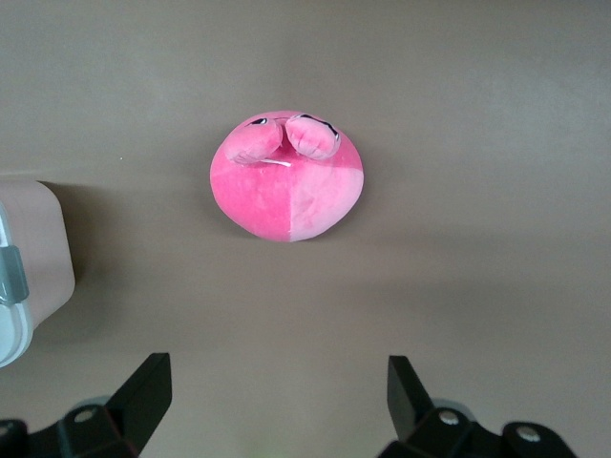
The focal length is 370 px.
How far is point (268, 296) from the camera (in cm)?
54.9
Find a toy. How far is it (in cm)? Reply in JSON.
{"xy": [289, 181], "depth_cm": 39.1}
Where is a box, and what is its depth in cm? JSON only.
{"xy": [33, 248], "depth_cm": 42.3}
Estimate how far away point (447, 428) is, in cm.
10.0
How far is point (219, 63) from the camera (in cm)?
47.2
